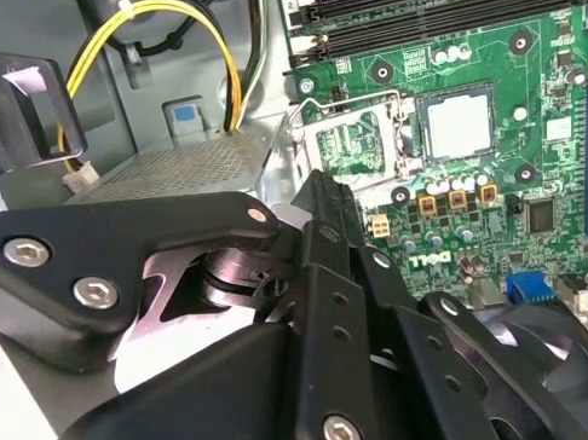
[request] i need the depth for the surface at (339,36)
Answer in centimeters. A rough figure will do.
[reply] 26 centimeters
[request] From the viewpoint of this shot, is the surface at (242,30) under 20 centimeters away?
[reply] no
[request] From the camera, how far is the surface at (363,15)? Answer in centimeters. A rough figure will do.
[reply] 26 centimeters
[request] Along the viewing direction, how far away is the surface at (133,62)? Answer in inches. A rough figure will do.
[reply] 11 inches
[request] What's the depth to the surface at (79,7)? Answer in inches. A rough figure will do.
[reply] 10 inches
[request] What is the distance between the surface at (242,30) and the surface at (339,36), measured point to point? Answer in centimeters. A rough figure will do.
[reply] 6 centimeters
